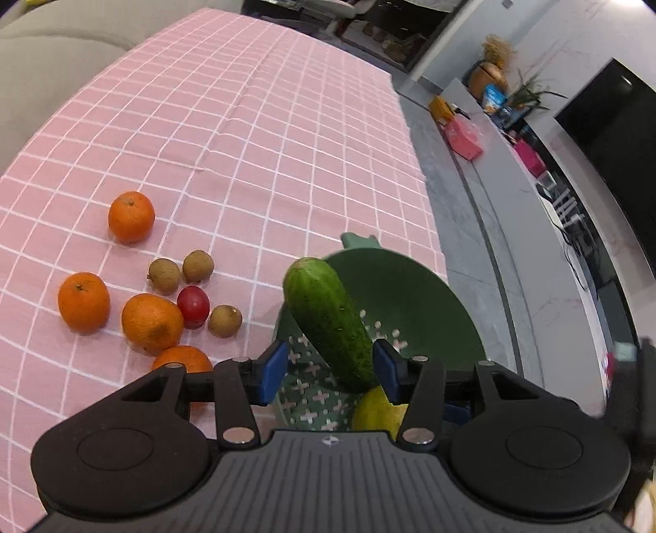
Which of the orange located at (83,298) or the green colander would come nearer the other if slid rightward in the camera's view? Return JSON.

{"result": "the orange"}

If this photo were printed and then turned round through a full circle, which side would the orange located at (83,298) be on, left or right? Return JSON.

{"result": "left"}

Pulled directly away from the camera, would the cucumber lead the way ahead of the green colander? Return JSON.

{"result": "no"}

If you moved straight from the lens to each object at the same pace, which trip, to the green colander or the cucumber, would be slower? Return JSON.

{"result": "the green colander"}

